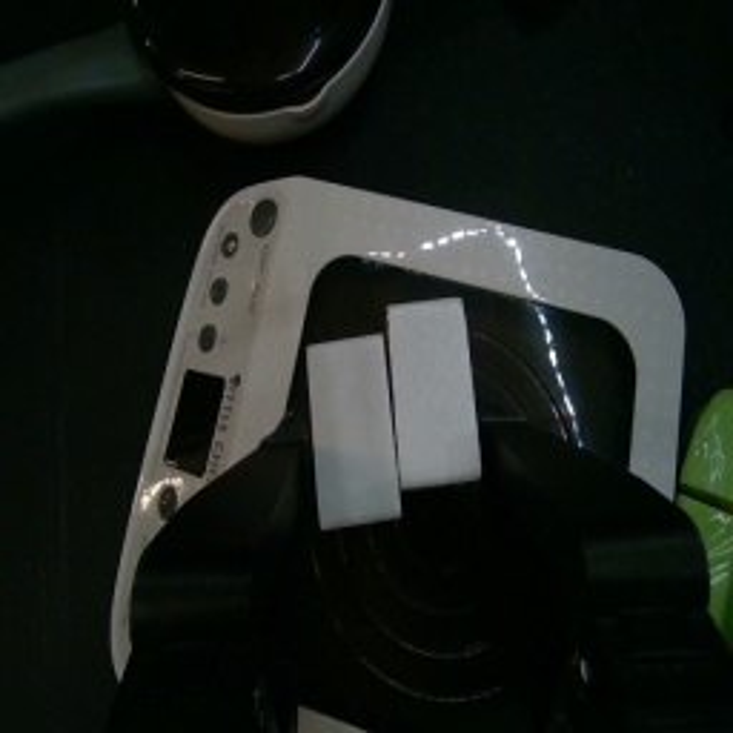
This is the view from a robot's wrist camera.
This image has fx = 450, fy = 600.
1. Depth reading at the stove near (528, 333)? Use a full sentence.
Looking through the camera, the stove near (528, 333) is about 15.8 cm away.
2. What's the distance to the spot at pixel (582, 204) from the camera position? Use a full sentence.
Judging by eye, the spot at pixel (582, 204) is 19.2 cm from the camera.
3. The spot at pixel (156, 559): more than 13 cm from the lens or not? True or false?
False.
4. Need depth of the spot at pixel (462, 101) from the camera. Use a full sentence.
From where the picture was taken, the spot at pixel (462, 101) is about 20.7 cm away.
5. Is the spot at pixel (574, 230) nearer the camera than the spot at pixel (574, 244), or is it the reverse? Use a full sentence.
Comparing how far the spot at pixel (574, 230) and the spot at pixel (574, 244) are from the camera, the nearer is the spot at pixel (574, 244).
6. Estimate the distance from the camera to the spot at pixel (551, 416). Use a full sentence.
The camera sees the spot at pixel (551, 416) at a depth of 15.3 cm.
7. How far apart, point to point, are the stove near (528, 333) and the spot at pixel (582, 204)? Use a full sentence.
Measured point to point, the stove near (528, 333) and the spot at pixel (582, 204) are 6.5 cm apart.
